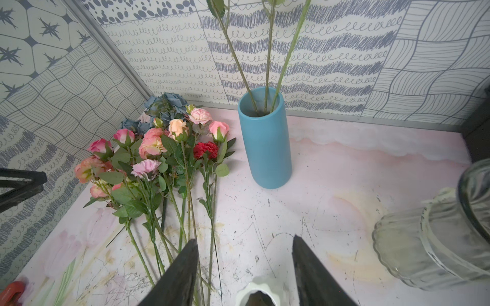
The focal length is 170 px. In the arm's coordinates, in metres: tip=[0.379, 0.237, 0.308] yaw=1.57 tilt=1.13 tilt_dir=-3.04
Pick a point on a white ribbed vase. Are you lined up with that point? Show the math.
White ribbed vase: pixel (262, 288)
Going straight down, the gripper lands at: (275, 278)
Gap right in the picture ~ -0.005 m
Gap up in the picture ~ -0.016 m
Picture right, in the arm's axes = (cos(yaw), sin(yaw)) = (cos(1.57), sin(1.57)) = (0.001, 1.000)
Picture up, in the arm's axes = (-sin(yaw), cos(yaw)) = (-1.000, 0.001)
Move = gap right * picture right + gap up * picture up = -0.005 * (0.001, 1.000) + (-0.016) * (-1.000, 0.001) = (0.016, -0.005) m
New position = tip + move = (0.379, 0.237) + (0.016, -0.005) = (0.395, 0.232) m
Distance to move = sqrt(0.016**2 + (-0.005)**2) = 0.017 m
Lined up (within 0.02 m)? 0.017 < 0.02, so yes
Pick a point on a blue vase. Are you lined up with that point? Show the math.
Blue vase: pixel (264, 143)
Going straight down, the gripper lands at: (275, 278)
Gap right in the picture ~ 0.010 m (as if seen from straight overhead; perspective puts the point's pixel left of the landing spot)
Gap up in the picture ~ 0.159 m
Picture right, in the arm's axes = (cos(yaw), sin(yaw)) = (cos(1.57), sin(1.57)) = (0.001, 1.000)
Picture up, in the arm's axes = (-sin(yaw), cos(yaw)) = (-1.000, 0.001)
Move = gap right * picture right + gap up * picture up = 0.010 * (0.001, 1.000) + 0.159 * (-1.000, 0.001) = (-0.159, 0.010) m
New position = tip + move = (0.379, 0.237) + (-0.159, 0.010) = (0.220, 0.247) m
Distance to move = sqrt((-0.159)**2 + 0.010**2) = 0.159 m
Lined up (within 0.02 m)? 0.159 >= 0.02, so no
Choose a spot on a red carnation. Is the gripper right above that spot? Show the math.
Red carnation: pixel (206, 149)
Going straight down, the gripper lands at: (275, 278)
Gap right in the picture ~ -0.149 m
Gap up in the picture ~ 0.254 m
Picture right, in the arm's axes = (cos(yaw), sin(yaw)) = (cos(1.57), sin(1.57)) = (0.001, 1.000)
Picture up, in the arm's axes = (-sin(yaw), cos(yaw)) = (-1.000, 0.001)
Move = gap right * picture right + gap up * picture up = -0.149 * (0.001, 1.000) + 0.254 * (-1.000, 0.001) = (-0.254, -0.149) m
New position = tip + move = (0.379, 0.237) + (-0.254, -0.149) = (0.125, 0.088) m
Distance to move = sqrt((-0.254)**2 + (-0.149)**2) = 0.294 m
Lined up (within 0.02 m)? 0.294 >= 0.02, so no
